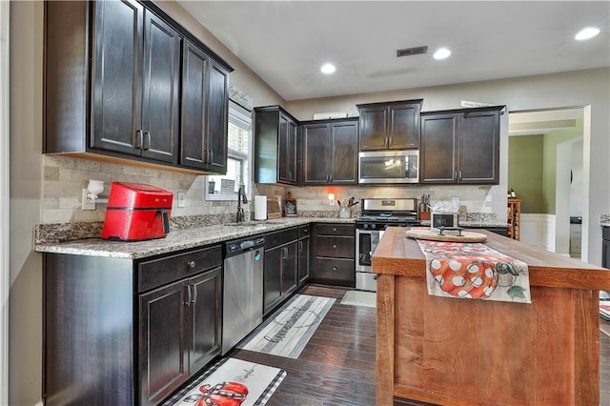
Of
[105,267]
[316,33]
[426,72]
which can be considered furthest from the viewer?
[426,72]

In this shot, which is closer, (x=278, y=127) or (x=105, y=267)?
(x=105, y=267)

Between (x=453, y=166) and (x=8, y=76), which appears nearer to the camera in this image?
(x=8, y=76)

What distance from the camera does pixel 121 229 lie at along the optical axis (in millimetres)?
1734

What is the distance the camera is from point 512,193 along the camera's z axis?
21.5ft

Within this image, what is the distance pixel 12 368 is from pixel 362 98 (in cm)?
483

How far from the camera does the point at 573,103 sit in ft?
12.7

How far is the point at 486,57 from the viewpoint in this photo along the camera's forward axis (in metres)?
3.50

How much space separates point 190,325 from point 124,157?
1.12m

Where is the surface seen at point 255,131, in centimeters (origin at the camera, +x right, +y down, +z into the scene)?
(-68, -100, 402)

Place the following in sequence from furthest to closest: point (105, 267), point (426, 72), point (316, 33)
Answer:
1. point (426, 72)
2. point (316, 33)
3. point (105, 267)

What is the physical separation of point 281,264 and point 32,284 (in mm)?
2091

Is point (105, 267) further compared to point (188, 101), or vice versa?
point (188, 101)

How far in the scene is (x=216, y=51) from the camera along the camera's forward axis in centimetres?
317

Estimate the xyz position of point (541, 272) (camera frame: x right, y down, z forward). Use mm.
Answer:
(1023, 299, 1249)

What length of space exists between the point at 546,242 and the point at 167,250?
26.1 feet

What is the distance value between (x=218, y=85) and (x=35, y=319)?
84.0 inches

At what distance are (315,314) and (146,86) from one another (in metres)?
2.60

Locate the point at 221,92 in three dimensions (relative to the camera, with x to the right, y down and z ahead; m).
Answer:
(-0.78, -1.03, 2.70)

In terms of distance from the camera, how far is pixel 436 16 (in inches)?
107

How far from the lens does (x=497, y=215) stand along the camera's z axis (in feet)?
13.7

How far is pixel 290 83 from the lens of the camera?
14.3ft

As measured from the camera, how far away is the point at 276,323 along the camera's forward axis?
290 centimetres
